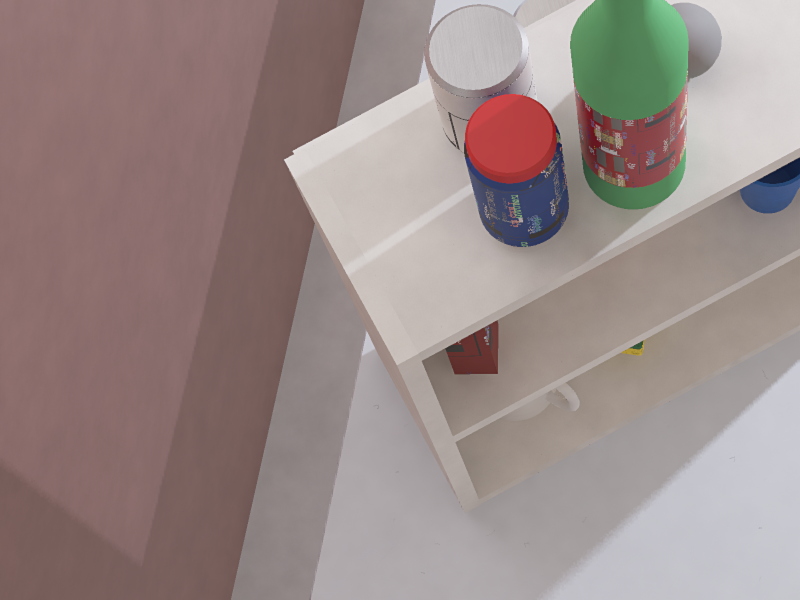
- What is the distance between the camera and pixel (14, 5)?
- About 147 cm
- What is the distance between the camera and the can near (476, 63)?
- About 124 cm
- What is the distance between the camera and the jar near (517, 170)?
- About 118 cm
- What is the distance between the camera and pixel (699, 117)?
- About 132 cm
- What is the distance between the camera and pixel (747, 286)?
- About 173 cm
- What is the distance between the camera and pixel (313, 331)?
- About 249 cm
